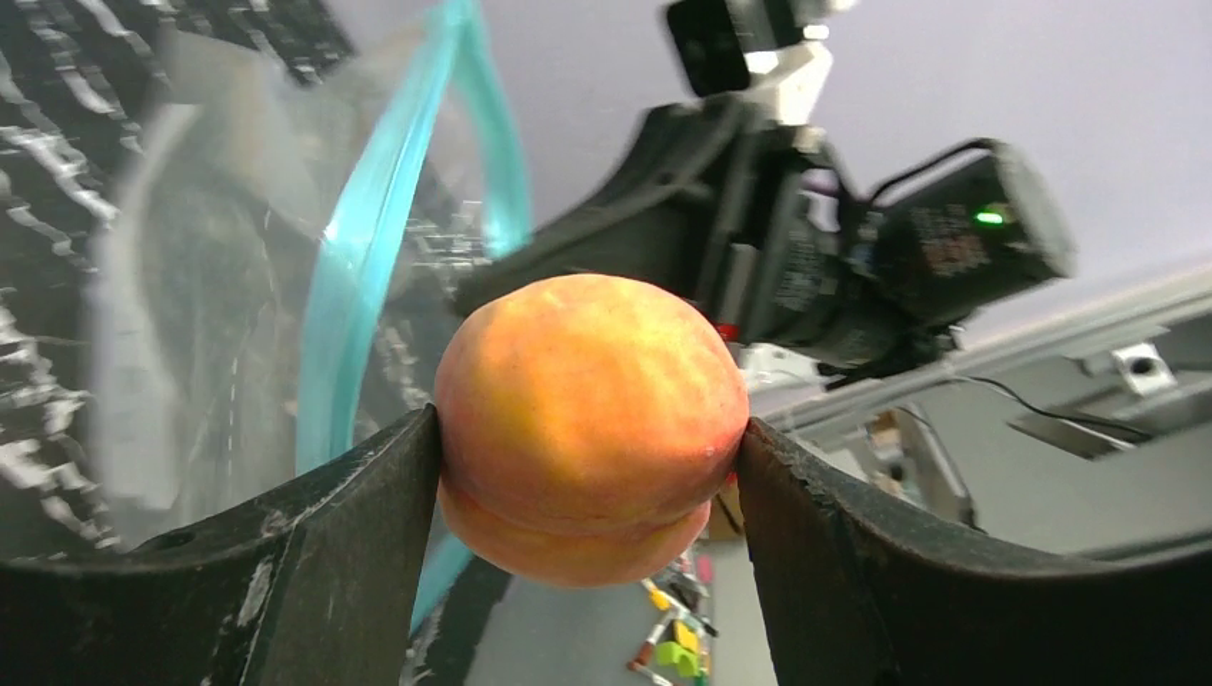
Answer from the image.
Is the orange-pink round fruit more than 30 millimetres in width? Return a boolean. Answer: True
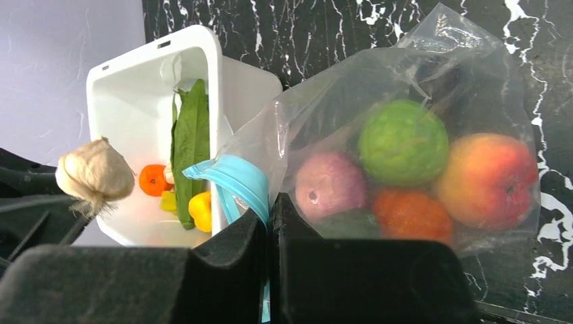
Is the peach more than 200 millimetres in width? Return a boolean. Answer: False
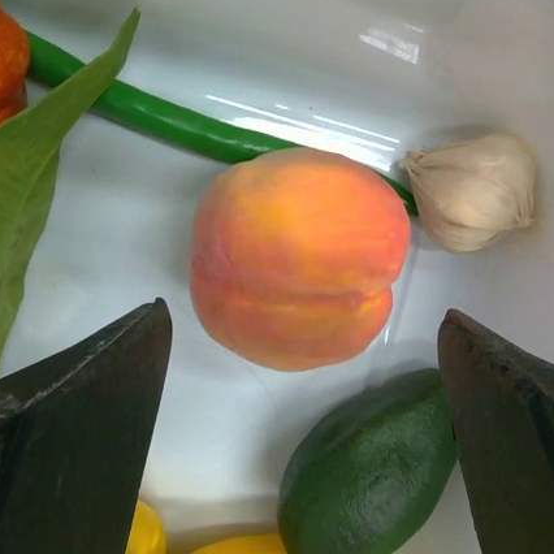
Is the pale garlic bulb more than 100 millimetres in width? Return a boolean. Answer: False
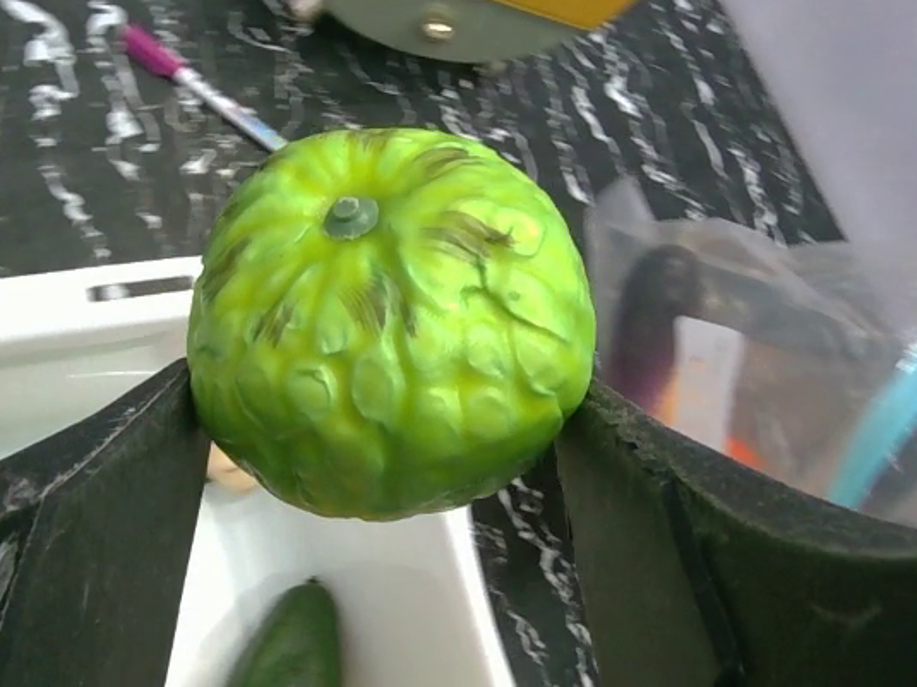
Is the bumpy green fruit more than 140 millimetres in width? Return a boolean. Answer: False
